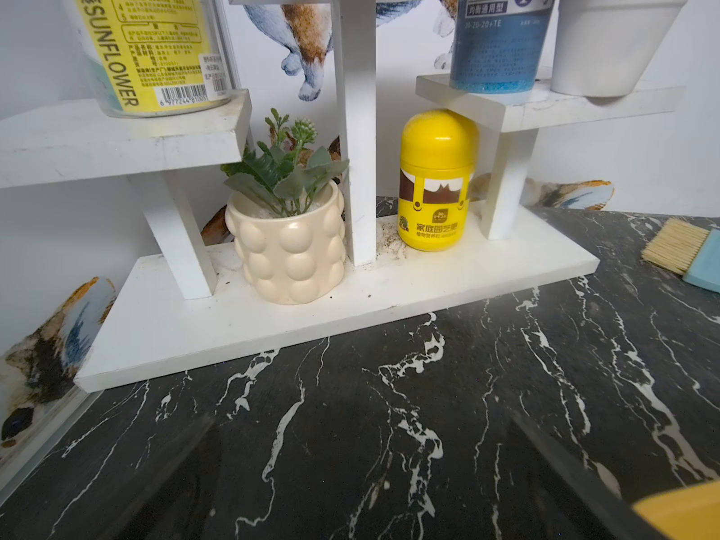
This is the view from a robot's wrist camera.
point x=242, y=461 depth:
0.189 meters
closer to viewer point x=558, y=373 vs point x=712, y=508:
Point x=712, y=508
point x=9, y=50 vs point x=336, y=476 farther:
Point x=9, y=50
point x=194, y=517 camera depth:
0.084 meters
direct distance point x=336, y=476–point x=194, y=517:
0.113 meters
